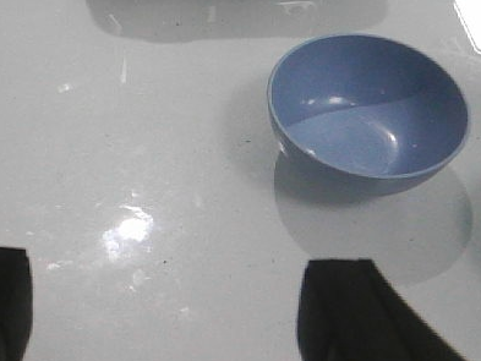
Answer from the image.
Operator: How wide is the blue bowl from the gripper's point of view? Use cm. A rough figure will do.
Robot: approx. 13 cm
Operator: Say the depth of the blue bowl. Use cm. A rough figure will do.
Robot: approx. 47 cm
